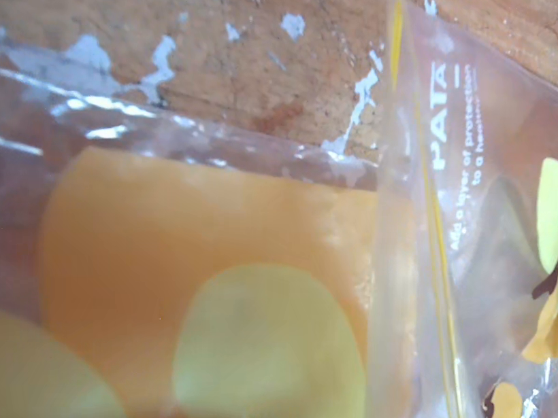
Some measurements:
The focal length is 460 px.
I'd like the distance from the camera to the point at (281, 194). I need it in centimetres.
It's about 11.8 centimeters away.
Tell me the distance from the camera to the point at (137, 403). I need it in centimetres.
Around 10.0 centimeters.
From this vantage point, how far off is the point at (127, 157), in centimetres?
That's 10.0 centimeters.
What is the distance between the camera and the point at (16, 336), in centimetres?
About 9.1 centimeters.
Range to the point at (7, 191), in centimetres?
Close to 9.0 centimeters.
